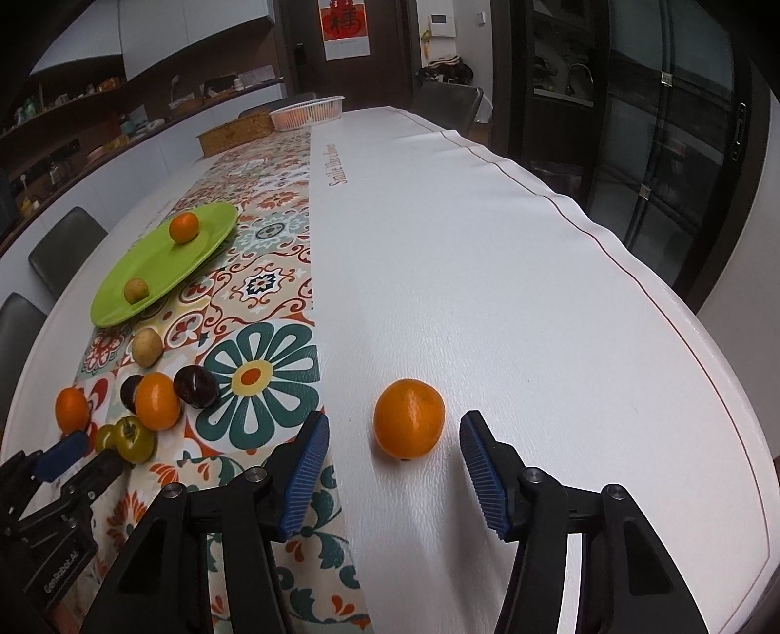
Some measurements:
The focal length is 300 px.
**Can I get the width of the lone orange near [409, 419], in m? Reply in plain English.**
The lone orange near [409, 419] measures 0.030 metres across.

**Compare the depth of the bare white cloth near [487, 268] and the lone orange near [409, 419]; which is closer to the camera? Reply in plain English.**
Between the bare white cloth near [487, 268] and the lone orange near [409, 419], the one that comes first in depth is the lone orange.

